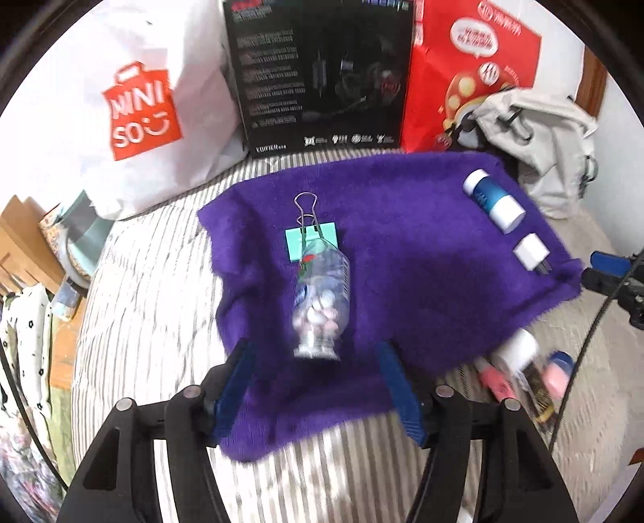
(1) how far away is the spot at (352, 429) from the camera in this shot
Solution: Roughly 142 millimetres.
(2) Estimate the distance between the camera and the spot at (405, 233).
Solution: Roughly 219 millimetres.
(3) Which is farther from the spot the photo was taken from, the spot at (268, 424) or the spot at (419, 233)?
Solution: The spot at (419, 233).
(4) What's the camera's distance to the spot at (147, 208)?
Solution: Roughly 266 millimetres.
